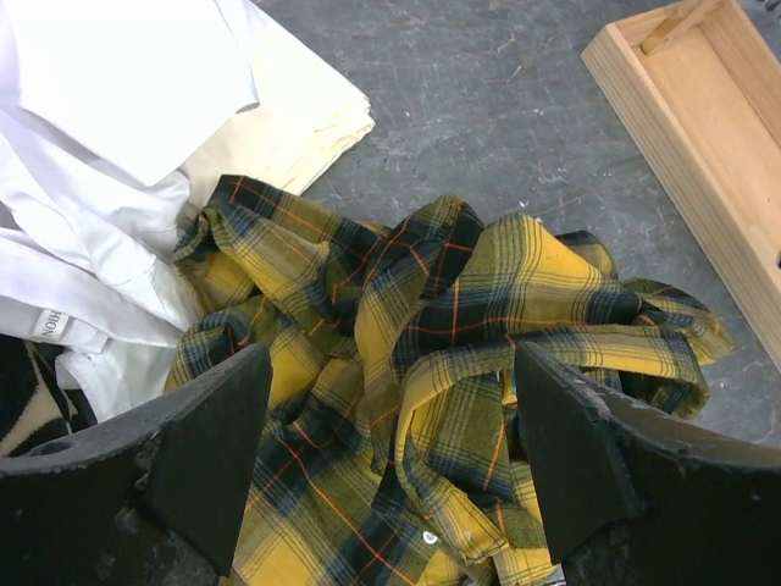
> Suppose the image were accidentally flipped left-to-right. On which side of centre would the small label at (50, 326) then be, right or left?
right
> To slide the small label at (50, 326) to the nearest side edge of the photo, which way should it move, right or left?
left
